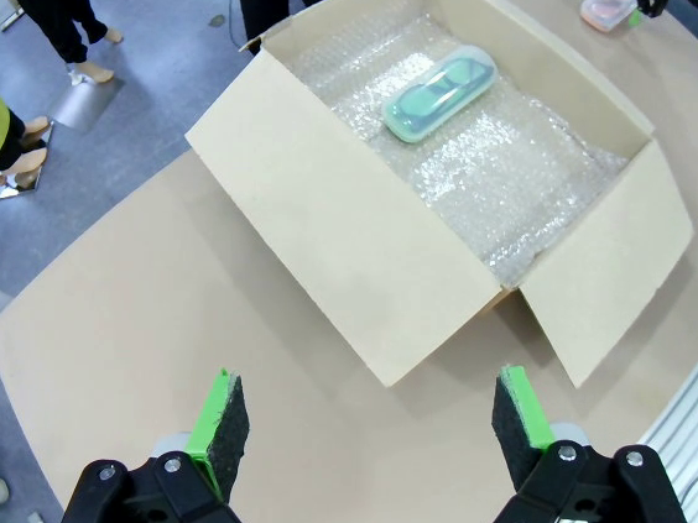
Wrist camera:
(1) Can you tell how far the pale pink-white case at (605, 10) is from the camera?
A. 305mm
B. 549mm
Solution: B
(2) Please tell me the depth of the open cardboard box at (364, 265) as seen from the camera.
A. 127mm
B. 381mm
C. 220mm
D. 73mm
Solution: B
(3) Range to the surface at (529, 296)?
A. 182mm
B. 343mm
Solution: B
(4) What is the depth value of the surface at (571, 197)?
A. 973mm
B. 2033mm
C. 4251mm
D. 465mm
Solution: D
